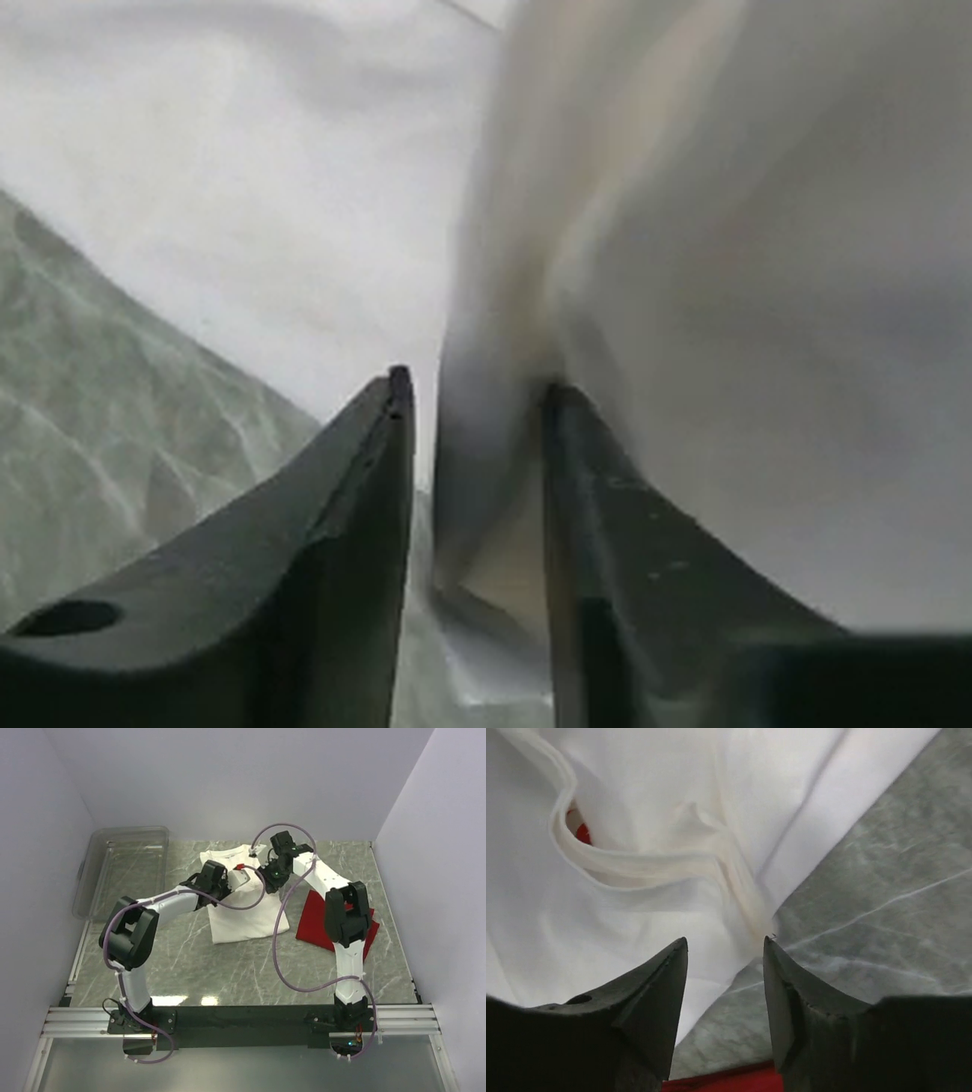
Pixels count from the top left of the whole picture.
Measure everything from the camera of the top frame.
In a straight line, how far is the white t-shirt seen at (x=828, y=147) from the fingertips? A rough figure will do.
approx 6 centimeters
Looking at this photo, what's the depth of the pinched cloth seen at (x=486, y=440)? A rough figure will do.
It's about 15 centimeters away.
